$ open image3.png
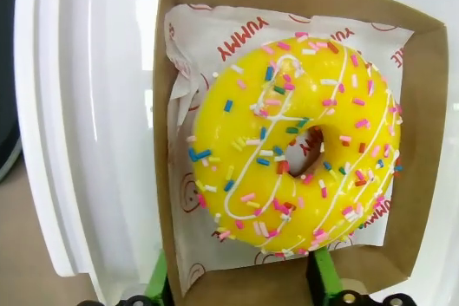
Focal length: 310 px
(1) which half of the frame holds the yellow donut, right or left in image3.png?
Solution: Right.
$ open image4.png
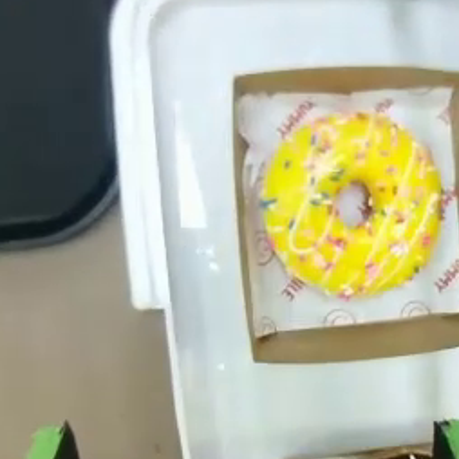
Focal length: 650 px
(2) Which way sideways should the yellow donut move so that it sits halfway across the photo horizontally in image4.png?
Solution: Left.
